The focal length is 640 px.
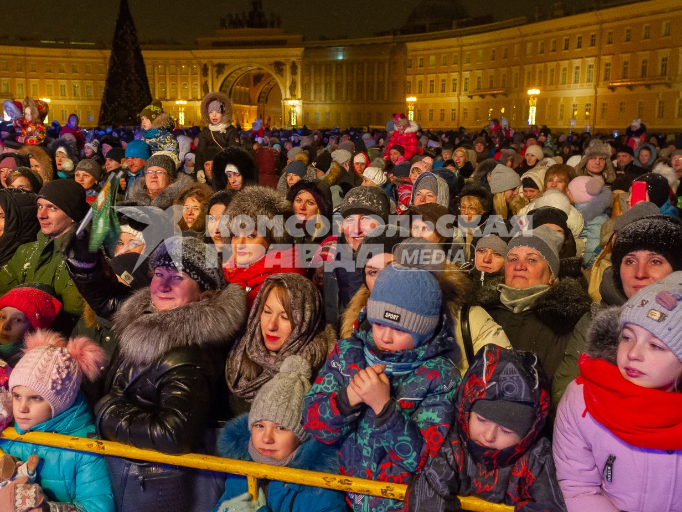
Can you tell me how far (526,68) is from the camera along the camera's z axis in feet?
194

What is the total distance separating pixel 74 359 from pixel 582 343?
2278 mm

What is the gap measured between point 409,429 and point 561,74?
58.4 metres

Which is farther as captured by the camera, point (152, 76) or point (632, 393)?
point (152, 76)

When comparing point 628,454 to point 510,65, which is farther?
point 510,65

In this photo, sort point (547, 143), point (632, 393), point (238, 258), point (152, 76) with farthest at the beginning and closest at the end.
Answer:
point (152, 76)
point (547, 143)
point (238, 258)
point (632, 393)

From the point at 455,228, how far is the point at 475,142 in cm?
1168

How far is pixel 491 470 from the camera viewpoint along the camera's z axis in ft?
7.58

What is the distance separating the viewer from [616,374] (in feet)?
7.13

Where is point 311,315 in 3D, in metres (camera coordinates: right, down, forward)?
(-0.14, 0.27, 2.91)

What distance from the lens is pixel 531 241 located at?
3695 mm

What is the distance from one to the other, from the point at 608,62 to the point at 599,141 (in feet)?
145

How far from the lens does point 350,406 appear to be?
7.60 ft

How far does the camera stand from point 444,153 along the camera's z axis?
12079mm

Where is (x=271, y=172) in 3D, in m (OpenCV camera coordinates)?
(-0.85, -1.02, 7.79)

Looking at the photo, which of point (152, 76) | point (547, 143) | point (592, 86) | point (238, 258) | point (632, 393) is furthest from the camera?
point (152, 76)

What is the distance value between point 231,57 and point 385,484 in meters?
80.0

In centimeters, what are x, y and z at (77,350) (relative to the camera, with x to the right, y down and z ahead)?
(-117, 42, 283)

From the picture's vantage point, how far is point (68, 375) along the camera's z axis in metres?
2.66

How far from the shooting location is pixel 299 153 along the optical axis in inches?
395

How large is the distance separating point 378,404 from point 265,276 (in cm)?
146

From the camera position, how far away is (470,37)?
64513 mm
